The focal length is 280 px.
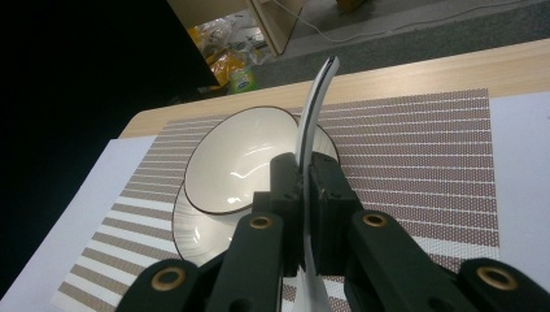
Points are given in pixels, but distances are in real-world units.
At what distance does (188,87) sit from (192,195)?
4.826 ft

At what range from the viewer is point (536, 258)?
0.176 metres

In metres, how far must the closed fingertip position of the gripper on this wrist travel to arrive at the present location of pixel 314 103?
0.028

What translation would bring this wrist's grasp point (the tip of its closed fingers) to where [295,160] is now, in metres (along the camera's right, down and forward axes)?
(-0.001, -0.005, 0.002)

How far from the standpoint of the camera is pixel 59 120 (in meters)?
1.009

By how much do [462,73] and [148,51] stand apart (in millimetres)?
1411

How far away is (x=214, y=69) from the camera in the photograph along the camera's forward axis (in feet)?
6.467

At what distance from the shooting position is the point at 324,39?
5.461ft

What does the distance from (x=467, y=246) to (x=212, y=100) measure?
438 mm

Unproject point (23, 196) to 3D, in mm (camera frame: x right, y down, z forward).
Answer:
(-816, 131, 912)

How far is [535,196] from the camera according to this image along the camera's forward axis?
0.195 meters

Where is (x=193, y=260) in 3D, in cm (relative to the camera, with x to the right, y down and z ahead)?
(-7.4, 9.5, 25.7)

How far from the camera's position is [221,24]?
2.259 metres

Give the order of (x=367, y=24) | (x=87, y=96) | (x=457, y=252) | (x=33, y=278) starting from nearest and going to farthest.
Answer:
1. (x=457, y=252)
2. (x=33, y=278)
3. (x=87, y=96)
4. (x=367, y=24)

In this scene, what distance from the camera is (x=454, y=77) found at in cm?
31.2

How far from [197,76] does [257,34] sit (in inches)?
23.80

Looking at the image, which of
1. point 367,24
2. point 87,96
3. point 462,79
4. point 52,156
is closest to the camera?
point 462,79

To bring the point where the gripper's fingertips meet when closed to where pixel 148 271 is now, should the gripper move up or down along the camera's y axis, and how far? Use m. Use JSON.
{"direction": "down", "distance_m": 0.017}

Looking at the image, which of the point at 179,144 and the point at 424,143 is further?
the point at 179,144

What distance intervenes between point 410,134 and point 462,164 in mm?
53

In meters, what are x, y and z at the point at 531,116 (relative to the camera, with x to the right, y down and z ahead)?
(0.209, -0.033, 0.229)

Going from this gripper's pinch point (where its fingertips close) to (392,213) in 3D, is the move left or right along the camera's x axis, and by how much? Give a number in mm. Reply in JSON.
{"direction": "right", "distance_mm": 88}

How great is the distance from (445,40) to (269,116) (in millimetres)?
1325

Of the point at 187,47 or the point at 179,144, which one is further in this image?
the point at 187,47

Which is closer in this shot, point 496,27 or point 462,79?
point 462,79

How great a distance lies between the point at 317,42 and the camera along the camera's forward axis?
168.2 centimetres

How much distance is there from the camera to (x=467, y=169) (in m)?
0.226
